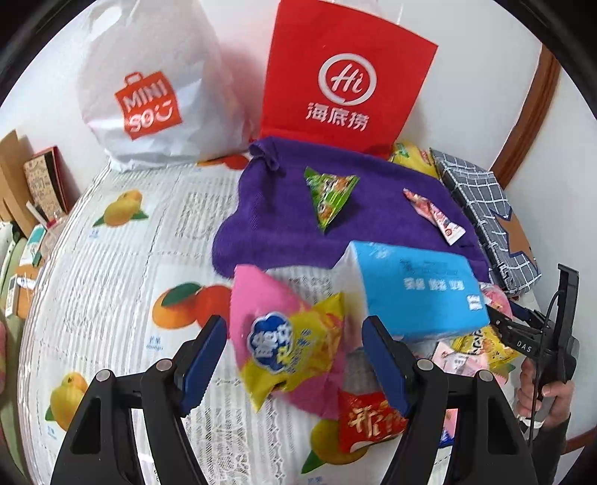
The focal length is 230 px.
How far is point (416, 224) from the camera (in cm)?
30.9
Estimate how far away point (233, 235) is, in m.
0.199
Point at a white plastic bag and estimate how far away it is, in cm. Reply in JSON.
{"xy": [149, 89], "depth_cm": 18.2}
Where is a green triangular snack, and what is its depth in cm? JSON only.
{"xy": [330, 196], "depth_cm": 24.3}
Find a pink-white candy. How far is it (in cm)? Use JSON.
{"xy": [435, 214], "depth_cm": 30.4}
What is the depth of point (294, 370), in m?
0.125
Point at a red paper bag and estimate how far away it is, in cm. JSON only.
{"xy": [343, 78], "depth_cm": 24.1}
